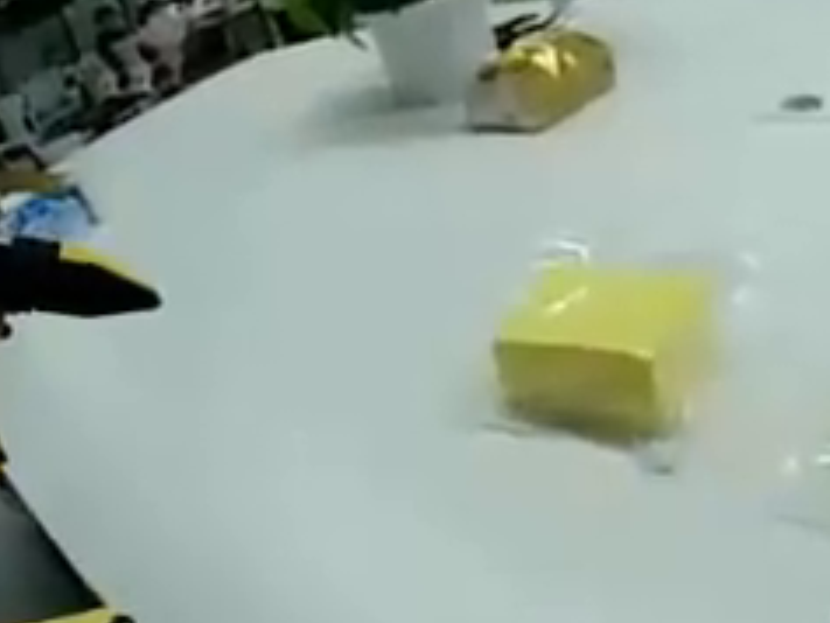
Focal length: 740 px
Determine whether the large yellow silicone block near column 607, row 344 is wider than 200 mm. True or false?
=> false
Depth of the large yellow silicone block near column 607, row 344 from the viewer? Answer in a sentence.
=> In this image, the depth of the large yellow silicone block near column 607, row 344 is roughly 311 mm.
